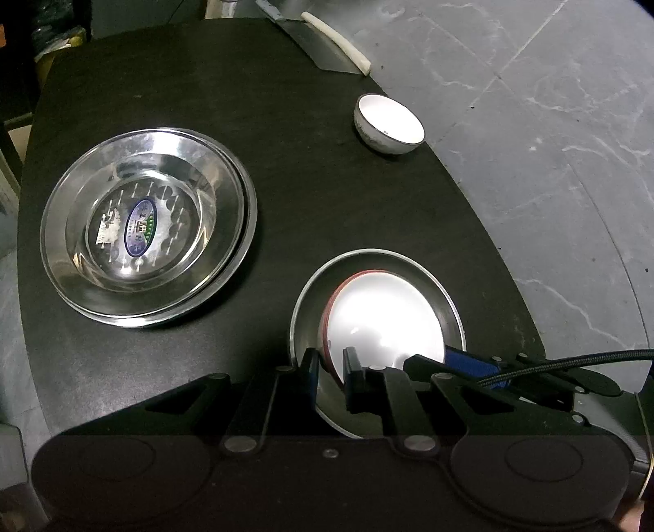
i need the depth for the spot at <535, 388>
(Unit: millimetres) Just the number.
156
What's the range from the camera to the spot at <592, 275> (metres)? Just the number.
0.250
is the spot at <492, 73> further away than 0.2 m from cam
yep
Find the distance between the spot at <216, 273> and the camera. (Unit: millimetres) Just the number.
183
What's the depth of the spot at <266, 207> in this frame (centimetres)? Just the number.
25.0
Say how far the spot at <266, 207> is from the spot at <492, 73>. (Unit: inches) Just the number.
12.0
